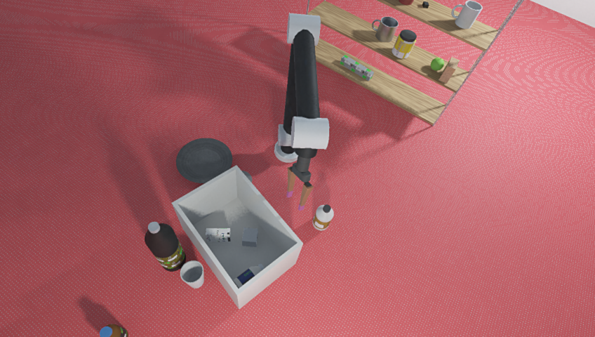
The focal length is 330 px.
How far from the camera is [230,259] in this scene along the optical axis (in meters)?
1.244

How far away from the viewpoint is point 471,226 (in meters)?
1.454

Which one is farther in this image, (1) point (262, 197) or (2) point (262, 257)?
(2) point (262, 257)

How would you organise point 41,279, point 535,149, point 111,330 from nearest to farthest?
point 111,330 → point 41,279 → point 535,149

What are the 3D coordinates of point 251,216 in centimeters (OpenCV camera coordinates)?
(-18.8, 19.6, 134.9)

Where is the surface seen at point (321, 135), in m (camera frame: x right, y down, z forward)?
(0.071, -0.098, 0.968)

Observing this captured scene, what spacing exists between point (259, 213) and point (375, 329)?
1.924ft

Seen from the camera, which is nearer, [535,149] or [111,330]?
[111,330]

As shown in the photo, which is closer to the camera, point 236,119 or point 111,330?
point 111,330

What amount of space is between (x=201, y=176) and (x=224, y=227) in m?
0.255

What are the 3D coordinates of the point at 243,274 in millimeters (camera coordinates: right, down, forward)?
(-191, 375, 1174)

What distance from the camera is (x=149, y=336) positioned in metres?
1.079

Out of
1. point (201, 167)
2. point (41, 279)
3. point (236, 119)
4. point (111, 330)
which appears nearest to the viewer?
point (111, 330)

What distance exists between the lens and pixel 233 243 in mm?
1278

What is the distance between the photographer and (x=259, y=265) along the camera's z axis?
1205mm

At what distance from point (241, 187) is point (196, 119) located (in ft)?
1.713

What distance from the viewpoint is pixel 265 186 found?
1.437m

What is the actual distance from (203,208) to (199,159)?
29.5 centimetres

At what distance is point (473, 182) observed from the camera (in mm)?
1586

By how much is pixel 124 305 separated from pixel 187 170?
1.827ft

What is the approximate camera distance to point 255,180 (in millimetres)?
1445

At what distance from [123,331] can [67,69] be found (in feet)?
4.373

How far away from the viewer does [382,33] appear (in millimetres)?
1663
